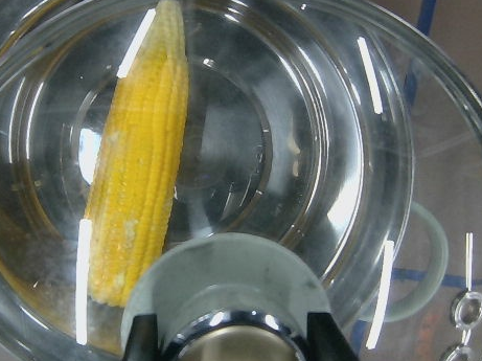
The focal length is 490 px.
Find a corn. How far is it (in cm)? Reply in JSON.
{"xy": [129, 205], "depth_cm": 27.3}
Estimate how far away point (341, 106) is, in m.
0.25
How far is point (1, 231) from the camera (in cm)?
24.5
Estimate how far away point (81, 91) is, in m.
0.26
